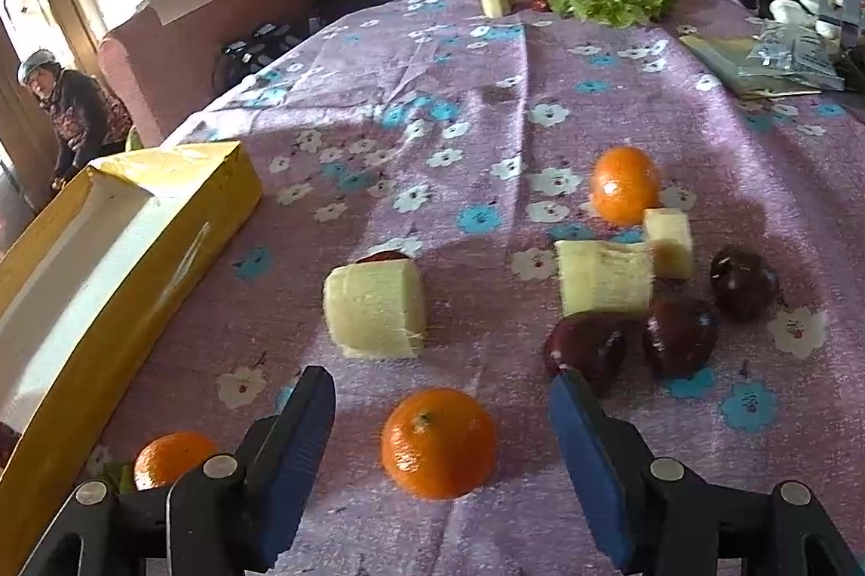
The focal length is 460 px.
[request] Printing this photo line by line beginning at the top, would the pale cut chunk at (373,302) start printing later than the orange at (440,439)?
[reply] no
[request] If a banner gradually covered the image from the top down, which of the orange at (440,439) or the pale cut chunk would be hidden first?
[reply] the pale cut chunk
